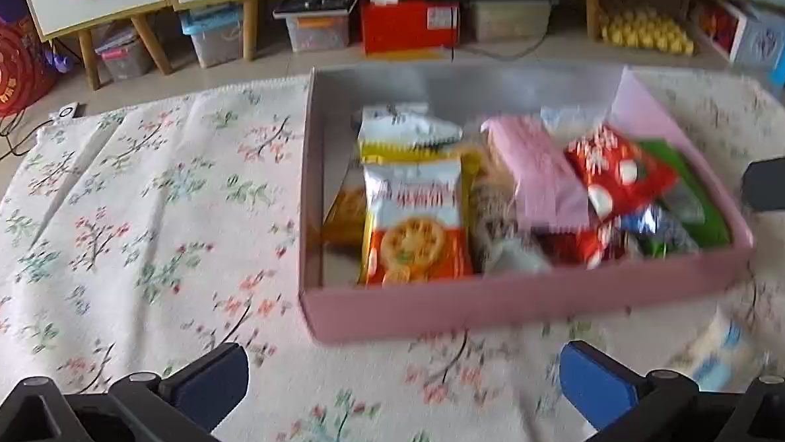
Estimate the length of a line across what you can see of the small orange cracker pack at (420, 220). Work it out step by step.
Real span ≈ 4.6 cm
Edges: (366, 224), (462, 218)
Span in pixels = √((462 - 366)² + (224 - 218)²) = 96 px
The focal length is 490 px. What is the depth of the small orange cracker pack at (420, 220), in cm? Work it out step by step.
Depth = focal length × real span / span in pixels = 490 × 4.6 / 96 = 23.5 cm
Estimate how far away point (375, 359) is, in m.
0.235
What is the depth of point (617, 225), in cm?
24.2
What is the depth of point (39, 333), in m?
0.237
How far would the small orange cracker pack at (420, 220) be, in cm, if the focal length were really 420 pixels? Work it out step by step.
Depth = focal length × real span / span in pixels = 420 × 4.6 / 96 = 20.1 cm
